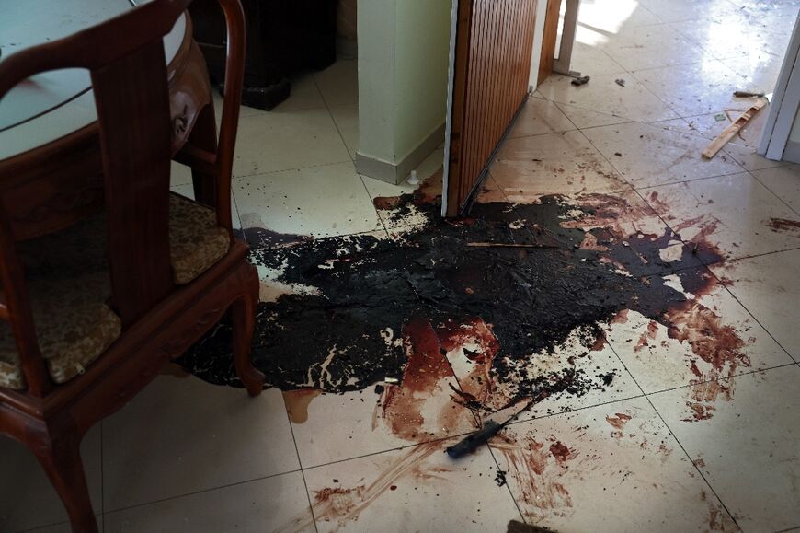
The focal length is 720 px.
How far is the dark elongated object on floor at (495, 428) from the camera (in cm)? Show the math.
Endpoints: (452, 459), (542, 393)
Actual size ≈ 27.4 cm
Apparent size = √((542 - 452)² + (459 - 393)²) = 112 px
Depth = focal length × actual size / apparent size = 720 × 27.4 / 112 = 176.1 cm
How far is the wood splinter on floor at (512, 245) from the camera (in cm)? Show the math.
Endpoints: (466, 244), (557, 246)
Actual size ≈ 30.7 cm
Apparent size = √((557 - 466)² + (246 - 244)²) = 91 px
Depth = focal length × actual size / apparent size = 720 × 30.7 / 91 = 242.9 cm
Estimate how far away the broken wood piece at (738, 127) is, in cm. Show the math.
Endpoints: (703, 157), (767, 97)
Actual size ≈ 37.4 cm
Apparent size = √((767 - 703)² + (157 - 97)²) = 88 px
Depth = focal length × actual size / apparent size = 720 × 37.4 / 88 = 306.0 cm
